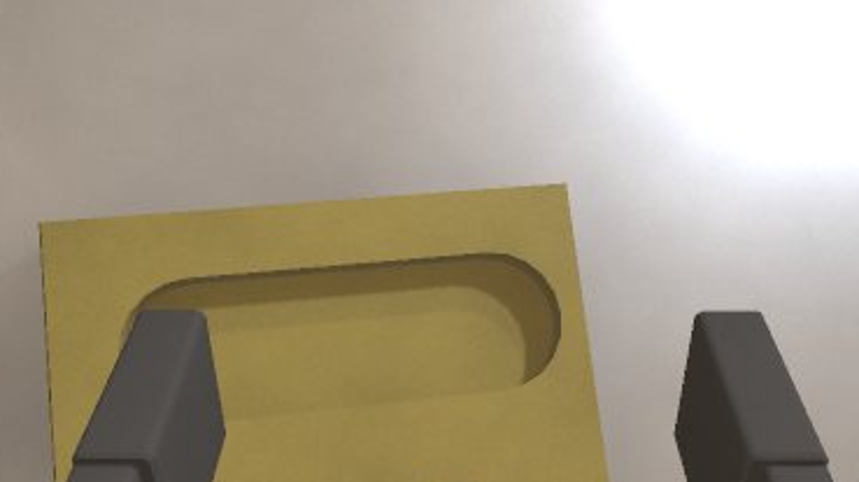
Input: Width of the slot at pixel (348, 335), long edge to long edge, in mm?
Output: approx. 30 mm
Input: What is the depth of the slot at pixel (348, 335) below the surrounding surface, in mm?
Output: approx. 7 mm
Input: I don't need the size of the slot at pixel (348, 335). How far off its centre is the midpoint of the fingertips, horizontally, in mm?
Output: approx. 19 mm
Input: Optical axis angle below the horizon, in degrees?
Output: approx. 74 deg
